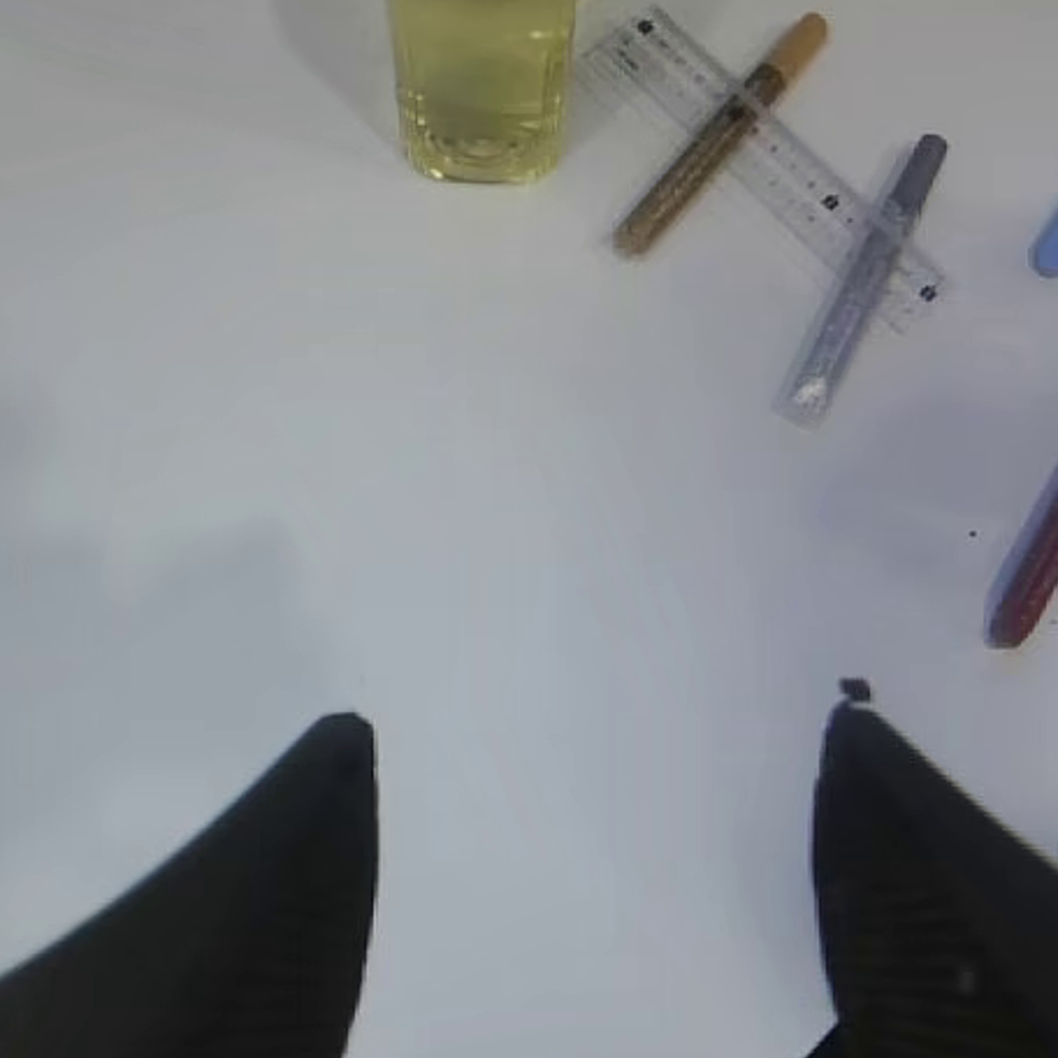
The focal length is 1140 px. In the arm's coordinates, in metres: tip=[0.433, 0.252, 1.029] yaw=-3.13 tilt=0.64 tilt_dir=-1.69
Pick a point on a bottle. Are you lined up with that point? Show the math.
Bottle: at (479, 33)
Where the gripper would land if it went straight down: (509, 798)
Offset right in the picture ~ -0.017 m
Offset up in the picture ~ 0.228 m
Picture right, in the arm's axes = (cos(yaw), sin(yaw)) = (cos(-3.13), sin(-3.13)) = (-1.000, -0.012)
Picture up, in the arm's axes = (-sin(yaw), cos(yaw)) = (0.012, -1.000)
Move = offset right * picture right + offset up * picture up = -0.017 * (-1.000, -0.012) + 0.228 * (0.012, -1.000) = (0.020, -0.228) m
Target = tip + move = (0.433, 0.252) + (0.020, -0.228) = (0.453, 0.024) m
Distance to move = sqrt(0.020**2 + (-0.228)**2) = 0.229 m
Lined up (within 0.02 m)? 0.229 >= 0.02, so no
